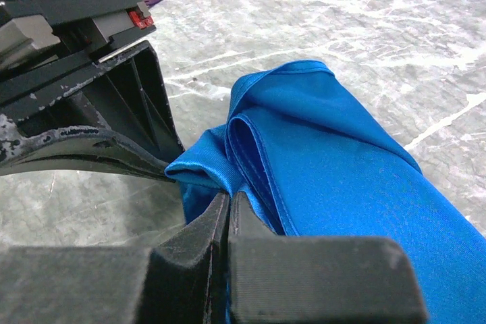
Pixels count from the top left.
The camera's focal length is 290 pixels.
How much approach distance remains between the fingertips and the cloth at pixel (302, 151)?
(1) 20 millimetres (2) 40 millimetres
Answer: (2)
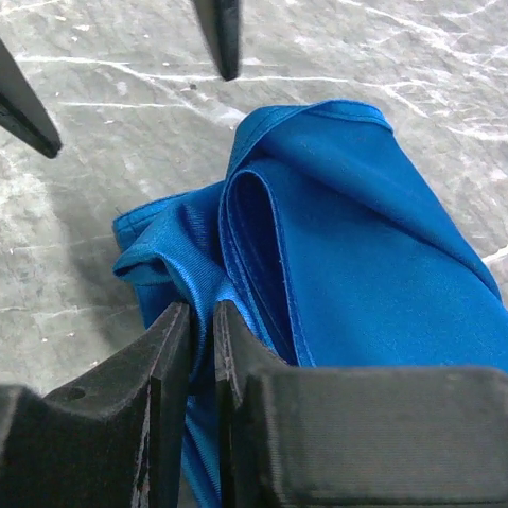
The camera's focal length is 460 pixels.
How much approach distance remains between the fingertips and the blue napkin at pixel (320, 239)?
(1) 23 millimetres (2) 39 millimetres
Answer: (2)
